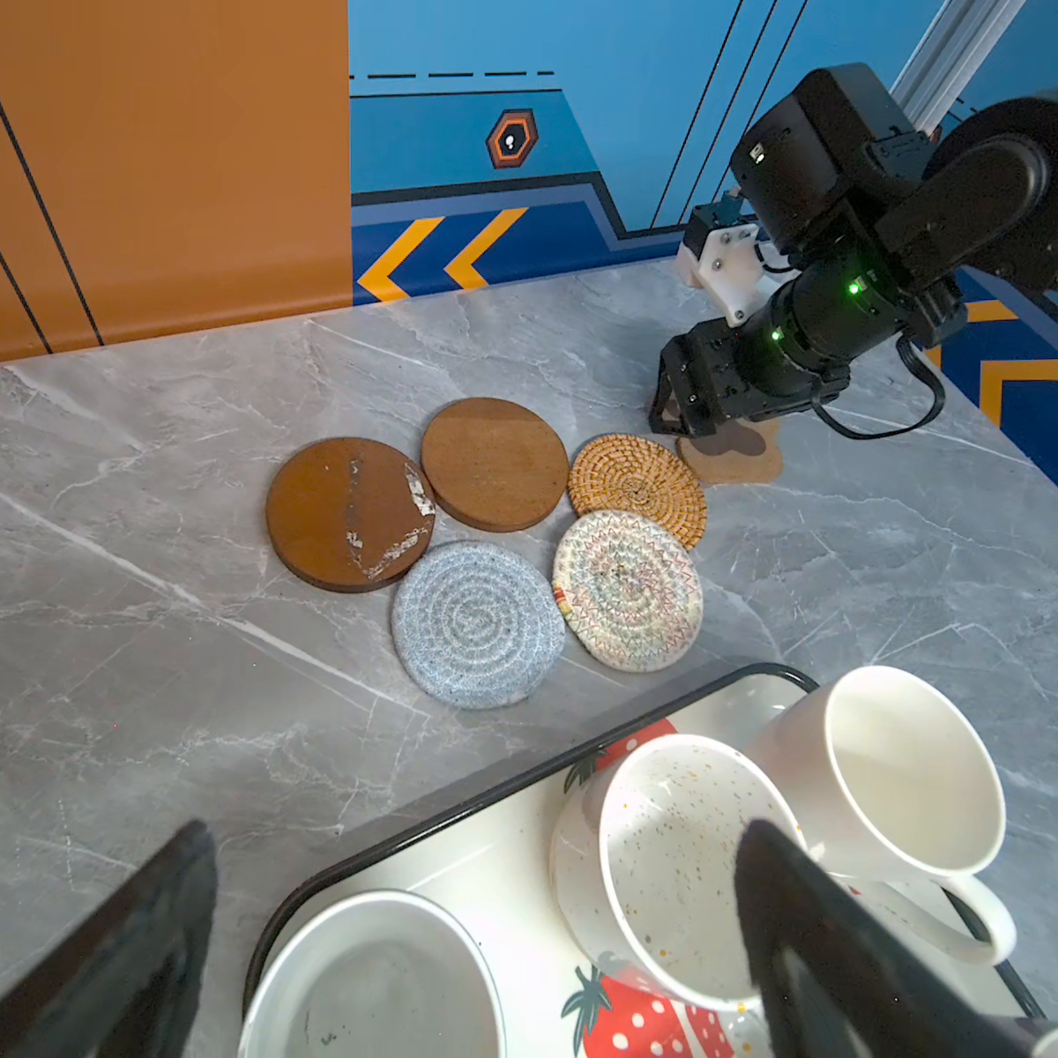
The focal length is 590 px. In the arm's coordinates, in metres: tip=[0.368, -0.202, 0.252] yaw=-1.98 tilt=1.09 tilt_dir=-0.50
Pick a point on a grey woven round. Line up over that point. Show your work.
Grey woven round: at (479, 626)
Spot straight below the gripper: (407, 918)
Gap right in the picture ~ 0.043 m
Gap up in the picture ~ 0.150 m
Picture right, in the arm's axes = (cos(yaw), sin(yaw)) = (cos(-1.98), sin(-1.98)) = (-0.398, -0.917)
Picture up, in the arm's axes = (-sin(yaw), cos(yaw)) = (0.917, -0.398)
Move = gap right * picture right + gap up * picture up = 0.043 * (-0.398, -0.917) + 0.150 * (0.917, -0.398) = (0.120, -0.099) m
New position = tip + move = (0.368, -0.202) + (0.120, -0.099) = (0.488, -0.301) m
Length of the move = sqrt(0.120**2 + (-0.099)**2) = 0.156 m
Lined up before moving (within 0.02 m)? 0.156 >= 0.02, so no
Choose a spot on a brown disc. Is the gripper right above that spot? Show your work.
Brown disc: at (350, 509)
Spot straight below the gripper: (407, 918)
Gap right in the picture ~ -0.045 m
Gap up in the picture ~ 0.219 m
Picture right, in the arm's axes = (cos(yaw), sin(yaw)) = (cos(-1.98), sin(-1.98)) = (-0.398, -0.917)
Picture up, in the arm's axes = (-sin(yaw), cos(yaw)) = (0.917, -0.398)
Move = gap right * picture right + gap up * picture up = -0.045 * (-0.398, -0.917) + 0.219 * (0.917, -0.398) = (0.219, -0.046) m
New position = tip + move = (0.368, -0.202) + (0.219, -0.046) = (0.587, -0.248) m
Length of the move = sqrt(0.219**2 + (-0.046)**2) = 0.224 m
Lined up (within 0.02 m)? 0.224 >= 0.02, so no
